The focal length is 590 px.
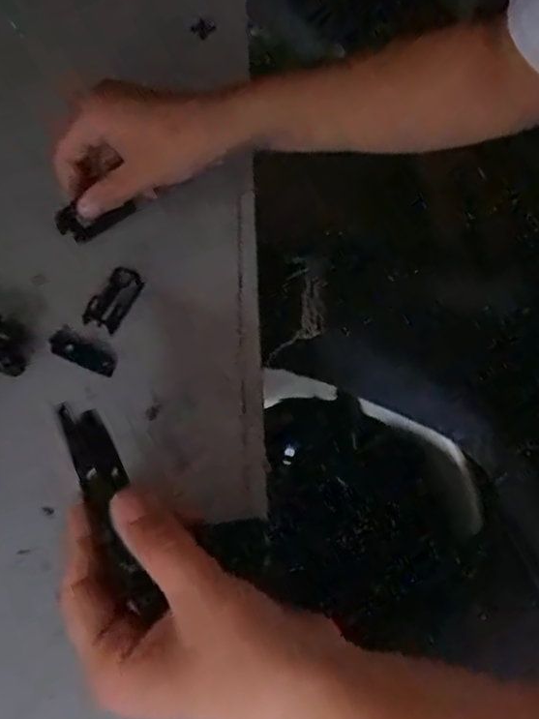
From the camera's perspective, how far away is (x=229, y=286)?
0.366 metres

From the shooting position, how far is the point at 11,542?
31.7cm

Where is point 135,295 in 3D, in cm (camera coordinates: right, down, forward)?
(-7.9, -3.9, 36.0)

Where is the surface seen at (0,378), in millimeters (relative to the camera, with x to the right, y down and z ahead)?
(-148, 9, 344)

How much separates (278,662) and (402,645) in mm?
277

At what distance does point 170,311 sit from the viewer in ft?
1.179

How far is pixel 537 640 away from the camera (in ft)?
1.361

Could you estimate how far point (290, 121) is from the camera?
337mm

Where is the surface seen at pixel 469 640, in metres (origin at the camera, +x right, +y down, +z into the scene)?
(0.146, 0.202, 0.437)

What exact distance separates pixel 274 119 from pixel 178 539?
0.233 m

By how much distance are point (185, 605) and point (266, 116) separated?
0.254 metres

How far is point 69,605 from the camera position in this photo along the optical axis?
239mm

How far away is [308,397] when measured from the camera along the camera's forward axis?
0.622 m

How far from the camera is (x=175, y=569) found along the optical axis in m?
0.228

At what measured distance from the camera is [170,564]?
228 mm
